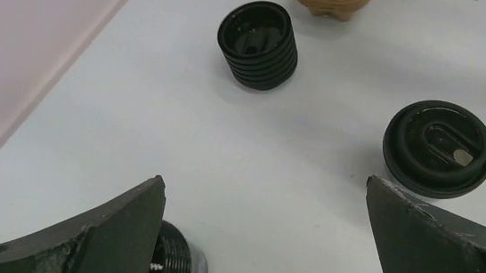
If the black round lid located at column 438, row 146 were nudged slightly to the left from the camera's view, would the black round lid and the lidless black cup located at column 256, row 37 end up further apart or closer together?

closer together

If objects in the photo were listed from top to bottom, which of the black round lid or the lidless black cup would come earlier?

the lidless black cup

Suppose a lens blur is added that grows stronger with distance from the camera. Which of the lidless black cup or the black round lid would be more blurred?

the lidless black cup

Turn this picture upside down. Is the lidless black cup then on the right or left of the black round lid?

right

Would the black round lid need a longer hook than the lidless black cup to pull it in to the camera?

no

